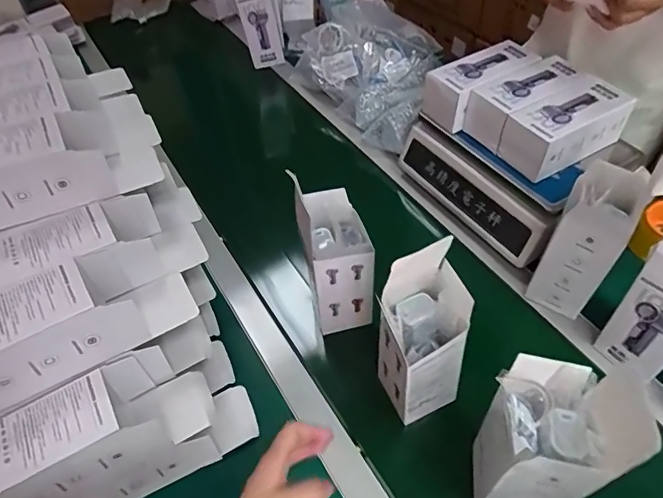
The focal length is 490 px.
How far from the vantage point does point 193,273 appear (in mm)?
624

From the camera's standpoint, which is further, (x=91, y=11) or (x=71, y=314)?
(x=91, y=11)

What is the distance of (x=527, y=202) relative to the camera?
0.67m

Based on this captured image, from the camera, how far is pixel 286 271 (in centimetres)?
160.0

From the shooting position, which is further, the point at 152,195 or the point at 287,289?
the point at 287,289

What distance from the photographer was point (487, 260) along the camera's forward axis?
722 mm

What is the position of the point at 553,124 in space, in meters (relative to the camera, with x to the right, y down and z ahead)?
(0.283, -0.158, 0.619)

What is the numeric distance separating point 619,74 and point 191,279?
2.379 feet

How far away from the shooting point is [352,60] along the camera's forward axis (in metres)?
0.92

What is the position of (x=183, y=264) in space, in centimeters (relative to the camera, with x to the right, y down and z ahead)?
(-17.1, 1.8, 56.4)

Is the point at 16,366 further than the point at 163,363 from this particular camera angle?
No

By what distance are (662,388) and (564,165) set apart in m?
0.30

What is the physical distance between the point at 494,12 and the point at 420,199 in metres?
0.94

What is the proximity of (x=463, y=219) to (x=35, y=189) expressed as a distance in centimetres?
55.7

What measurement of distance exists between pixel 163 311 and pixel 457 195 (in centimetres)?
45.6

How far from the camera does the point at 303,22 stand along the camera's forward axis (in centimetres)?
109.3

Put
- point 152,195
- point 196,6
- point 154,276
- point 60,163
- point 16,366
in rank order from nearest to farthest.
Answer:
point 16,366
point 60,163
point 154,276
point 152,195
point 196,6

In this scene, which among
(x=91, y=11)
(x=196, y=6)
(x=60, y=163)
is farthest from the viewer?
(x=91, y=11)

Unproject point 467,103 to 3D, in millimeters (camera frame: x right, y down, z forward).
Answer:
(193, -207, 690)

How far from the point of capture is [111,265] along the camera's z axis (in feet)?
1.68

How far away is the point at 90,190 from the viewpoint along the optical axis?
1.742 ft

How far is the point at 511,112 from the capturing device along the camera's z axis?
0.64 meters

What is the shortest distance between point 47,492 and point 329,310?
347 millimetres
